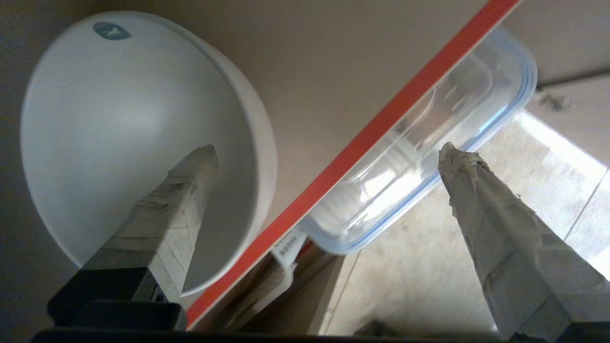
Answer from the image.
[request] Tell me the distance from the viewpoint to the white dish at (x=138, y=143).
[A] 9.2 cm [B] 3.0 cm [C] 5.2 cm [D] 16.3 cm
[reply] [D]
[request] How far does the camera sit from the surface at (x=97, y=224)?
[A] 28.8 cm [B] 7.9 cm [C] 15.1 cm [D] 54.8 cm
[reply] [C]
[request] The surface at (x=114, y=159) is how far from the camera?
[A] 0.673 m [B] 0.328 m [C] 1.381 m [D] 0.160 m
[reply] [D]
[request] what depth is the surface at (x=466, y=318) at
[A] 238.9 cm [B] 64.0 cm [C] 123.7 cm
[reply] [B]
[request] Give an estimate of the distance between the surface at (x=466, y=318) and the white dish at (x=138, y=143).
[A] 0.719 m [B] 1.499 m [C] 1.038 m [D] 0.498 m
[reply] [A]
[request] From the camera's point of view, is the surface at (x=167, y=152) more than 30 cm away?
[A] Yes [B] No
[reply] [B]
